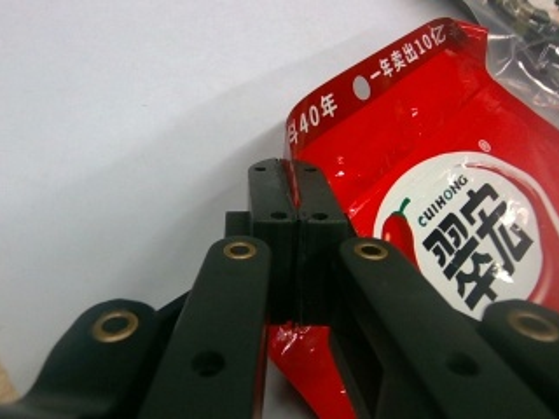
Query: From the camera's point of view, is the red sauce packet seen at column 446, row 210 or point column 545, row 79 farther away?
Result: That's point column 545, row 79.
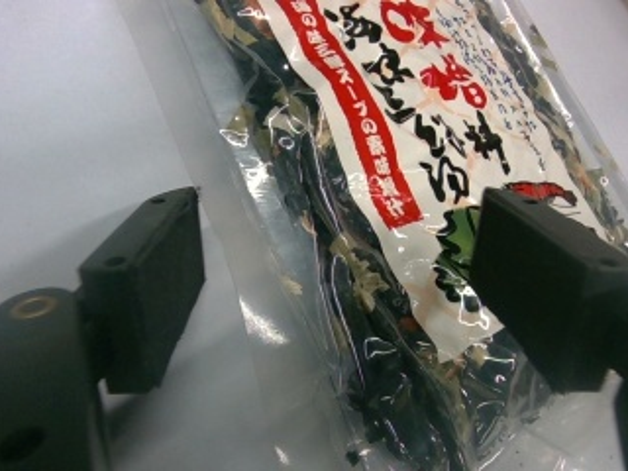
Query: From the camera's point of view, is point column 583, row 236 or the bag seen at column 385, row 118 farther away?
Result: That's the bag seen at column 385, row 118.
